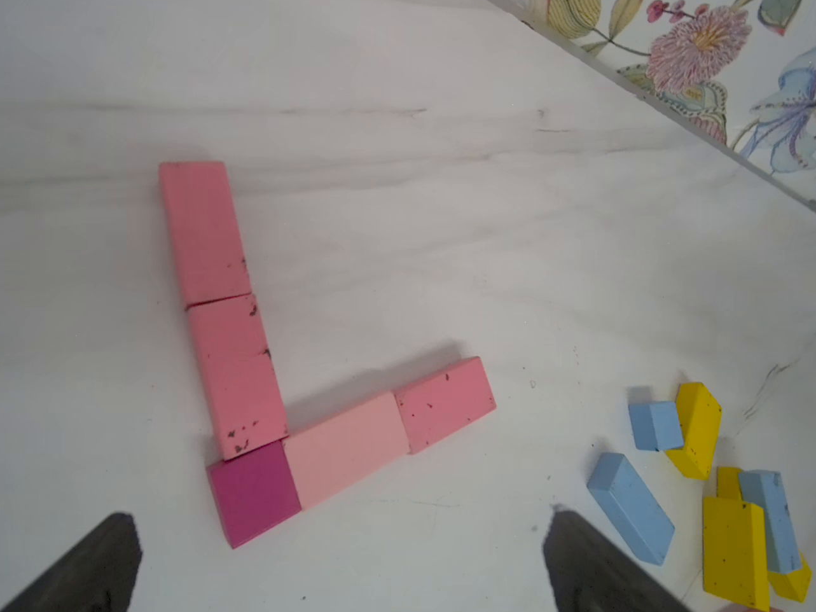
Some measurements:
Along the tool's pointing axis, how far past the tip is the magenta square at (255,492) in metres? roughly 0.058 m
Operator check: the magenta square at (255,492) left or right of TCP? left
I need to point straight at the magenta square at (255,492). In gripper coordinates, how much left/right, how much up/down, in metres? 0.036 m to the left, 0.055 m down
